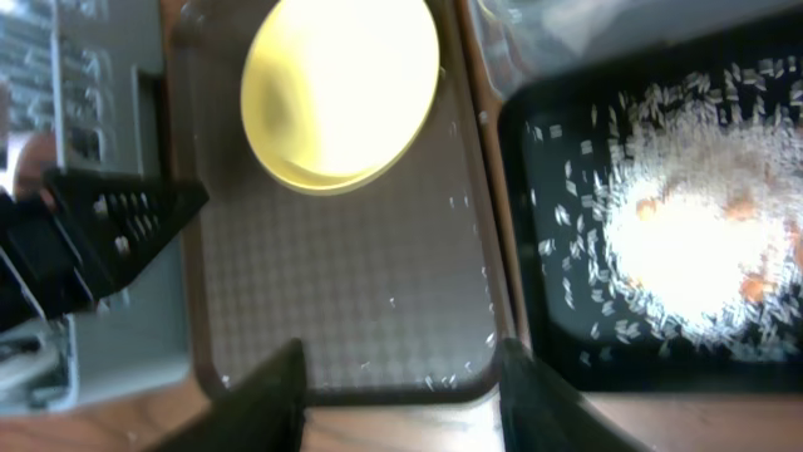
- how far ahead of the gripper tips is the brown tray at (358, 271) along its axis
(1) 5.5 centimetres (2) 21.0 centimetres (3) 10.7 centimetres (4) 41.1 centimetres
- 2
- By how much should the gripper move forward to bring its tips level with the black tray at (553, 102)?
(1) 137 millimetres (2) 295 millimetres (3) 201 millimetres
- 3
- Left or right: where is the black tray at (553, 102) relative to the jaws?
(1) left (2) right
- 2
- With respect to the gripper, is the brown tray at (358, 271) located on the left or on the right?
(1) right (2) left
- 2
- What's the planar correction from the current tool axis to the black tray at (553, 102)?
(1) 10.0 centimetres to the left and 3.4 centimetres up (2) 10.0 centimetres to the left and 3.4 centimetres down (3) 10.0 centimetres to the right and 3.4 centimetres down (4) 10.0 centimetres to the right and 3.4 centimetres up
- 4
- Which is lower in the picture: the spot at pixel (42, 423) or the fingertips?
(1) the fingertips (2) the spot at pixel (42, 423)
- 2
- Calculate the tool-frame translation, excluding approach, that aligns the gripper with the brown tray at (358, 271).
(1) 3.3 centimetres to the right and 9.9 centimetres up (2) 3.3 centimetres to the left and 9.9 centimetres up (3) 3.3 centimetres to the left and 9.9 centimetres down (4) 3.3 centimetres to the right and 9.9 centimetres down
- 3
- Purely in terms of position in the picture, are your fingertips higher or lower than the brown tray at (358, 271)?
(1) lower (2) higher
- 1
